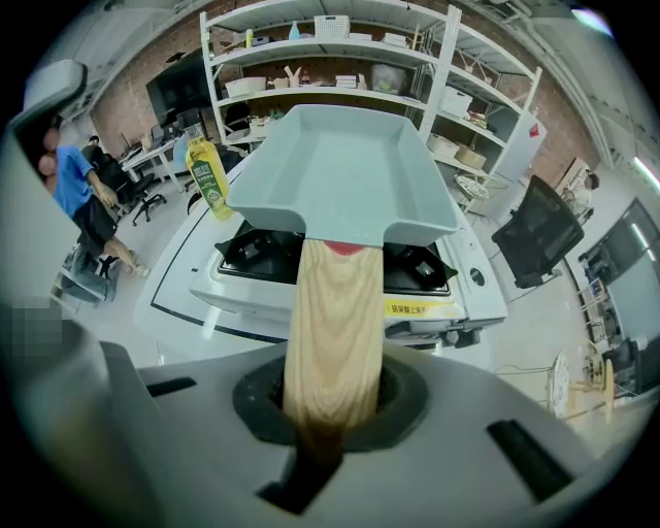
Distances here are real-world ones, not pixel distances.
The direct distance between the spot at pixel (213,233) and the spot at pixel (205,314) works out to 159 mm.
From the viewpoint of this photo, the spot at pixel (213,233) is 257 mm away.
From the viewpoint of this photo, the spot at pixel (451,156) is 1191 mm away.
Measured from the camera, the spot at pixel (450,136) is 1392 mm away.
Looking through the camera, the spot at pixel (205,314) is about 178 mm away.
From where the picture was taken, the spot at pixel (455,178) is about 1269 mm away.
